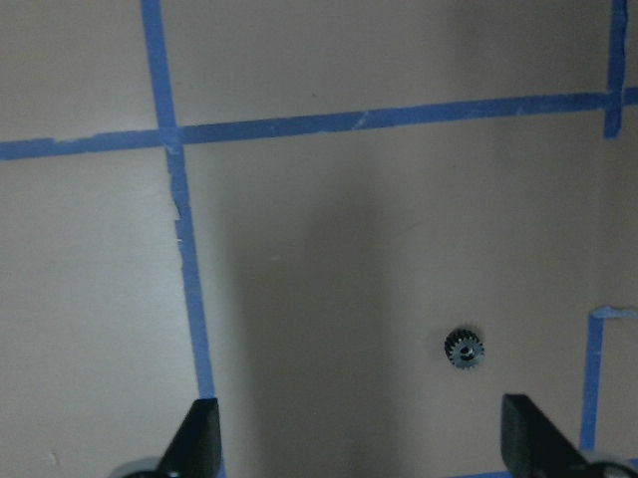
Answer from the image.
If the image were mistakenly rotated 180 degrees, which side of centre would the blue tape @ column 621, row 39 land on, right or left?
Left
A stop to keep the blue tape from being shoved away by the gripper should go on which side of the blue tape, right or left, in the camera's view?
Right
